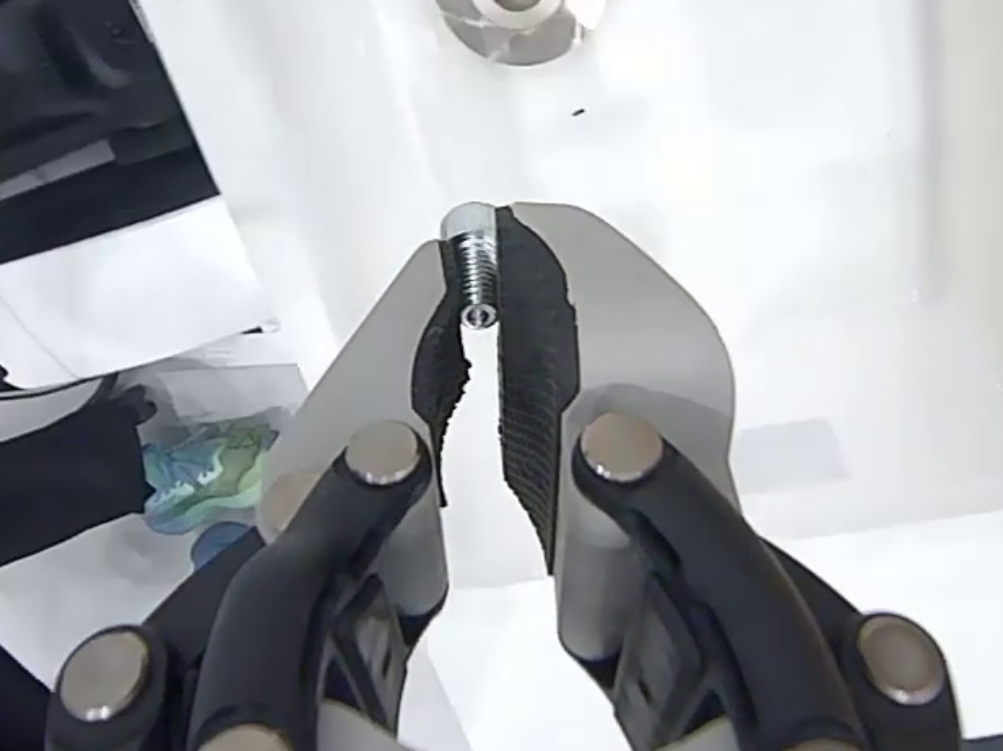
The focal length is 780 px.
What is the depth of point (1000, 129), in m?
0.259
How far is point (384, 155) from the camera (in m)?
0.280
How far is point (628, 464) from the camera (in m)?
0.084
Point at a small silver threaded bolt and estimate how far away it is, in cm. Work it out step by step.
Position in the image: (472, 226)
Opposite edges: (467, 204), (474, 329)
Span in pixels = √((474 − 467)² + (329 − 204)²) = 125 px
Physical span ≈ 2.0 cm
Depth = focal length × physical span / span in pixels = 780 × 2.0 / 125 = 12.5 cm
